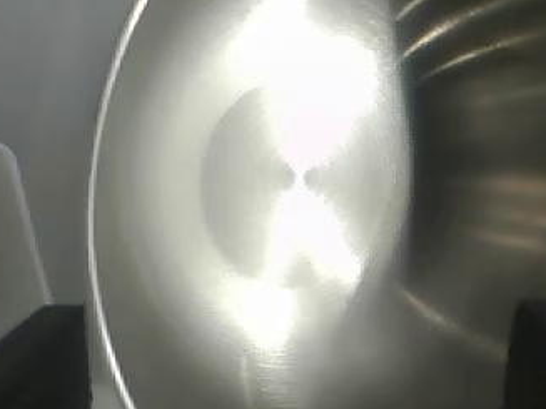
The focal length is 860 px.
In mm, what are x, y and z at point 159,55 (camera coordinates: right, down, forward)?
(-36, -47, 274)

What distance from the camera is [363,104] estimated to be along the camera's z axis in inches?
12.13

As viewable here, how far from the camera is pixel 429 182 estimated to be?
315 millimetres

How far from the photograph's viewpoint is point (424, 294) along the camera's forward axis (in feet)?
1.017

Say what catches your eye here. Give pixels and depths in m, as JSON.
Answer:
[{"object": "rice container", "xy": [391, 191], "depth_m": 0.317}]

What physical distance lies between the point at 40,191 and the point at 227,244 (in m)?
0.064

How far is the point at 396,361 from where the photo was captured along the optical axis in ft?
0.981

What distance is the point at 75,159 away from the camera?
0.281 m

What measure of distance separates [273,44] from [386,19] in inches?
1.57

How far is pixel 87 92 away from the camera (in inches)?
11.05

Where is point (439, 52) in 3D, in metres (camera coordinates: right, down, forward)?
(0.058, -0.053, 0.296)

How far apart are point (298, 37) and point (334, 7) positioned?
0.016m

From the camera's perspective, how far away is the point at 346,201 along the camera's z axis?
0.311 metres

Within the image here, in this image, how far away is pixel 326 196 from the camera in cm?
30.7

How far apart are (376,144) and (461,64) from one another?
42 mm
